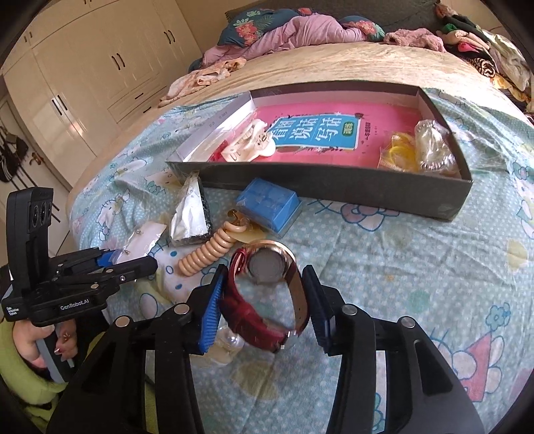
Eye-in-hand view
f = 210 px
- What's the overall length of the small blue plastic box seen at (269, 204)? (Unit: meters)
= 0.046
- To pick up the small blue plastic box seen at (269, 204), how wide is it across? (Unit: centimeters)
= 3.2
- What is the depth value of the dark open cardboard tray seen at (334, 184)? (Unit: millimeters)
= 142
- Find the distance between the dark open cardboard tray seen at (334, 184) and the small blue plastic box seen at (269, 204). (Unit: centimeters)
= 5.0
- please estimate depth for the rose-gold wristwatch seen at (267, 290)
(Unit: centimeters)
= 13.7
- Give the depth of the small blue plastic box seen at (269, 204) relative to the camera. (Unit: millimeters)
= 148
